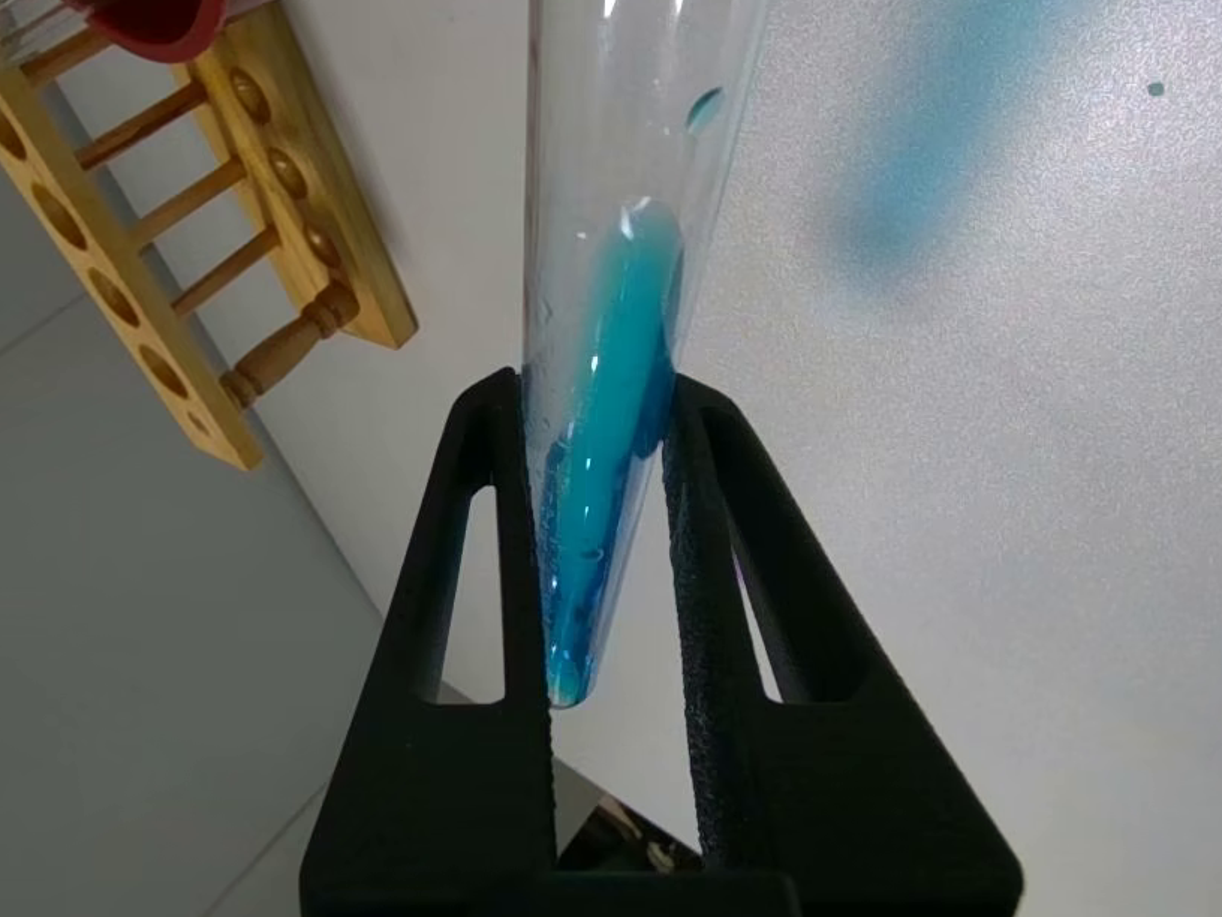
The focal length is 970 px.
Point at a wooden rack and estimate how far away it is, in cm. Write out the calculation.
Location: (243, 89)
Opposite edges: (60, 249), (311, 78)
Span in pixels = √((311 - 60)² + (249 - 78)²) = 304 px
Physical span ≈ 9.3 cm
Distance from the camera = focal length · physical span / span in pixels = 970 · 9.3 / 304 = 29.7 cm
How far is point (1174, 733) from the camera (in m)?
0.242
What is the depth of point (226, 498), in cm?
61.3
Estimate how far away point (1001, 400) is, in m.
0.211
